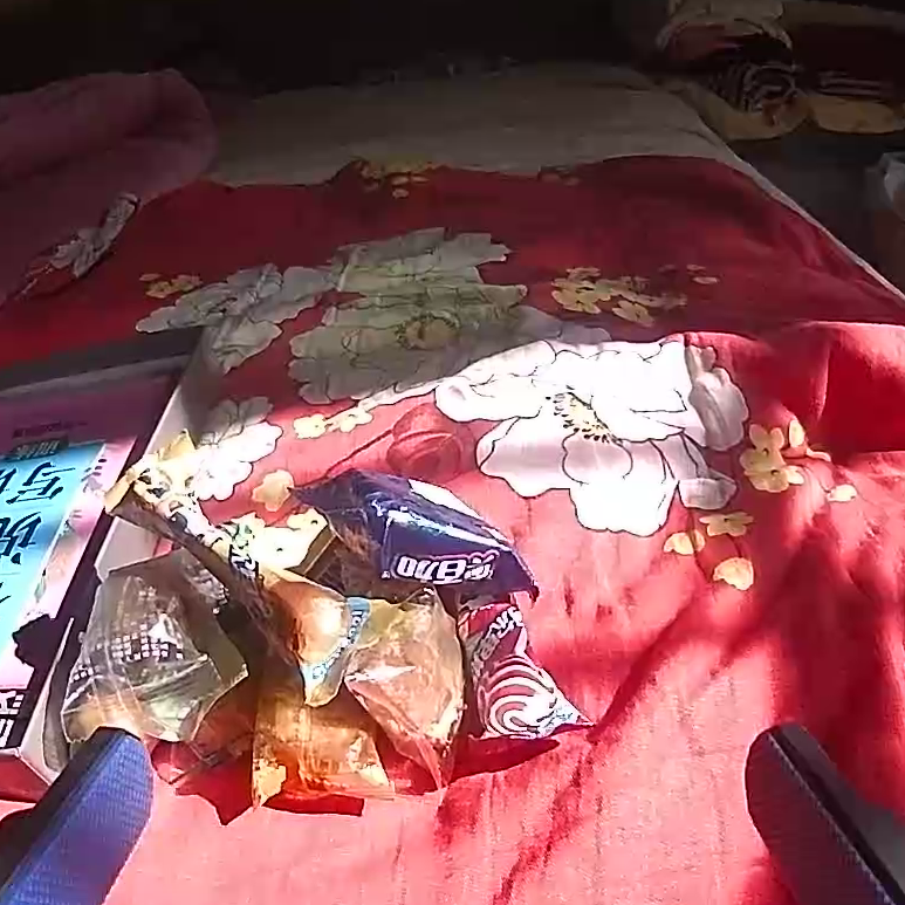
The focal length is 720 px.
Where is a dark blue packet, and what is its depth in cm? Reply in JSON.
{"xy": [413, 530], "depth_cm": 22.2}
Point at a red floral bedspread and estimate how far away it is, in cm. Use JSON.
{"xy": [765, 488], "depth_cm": 30.9}
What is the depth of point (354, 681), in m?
0.200
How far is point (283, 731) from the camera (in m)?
0.215
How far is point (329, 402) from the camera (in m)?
0.386
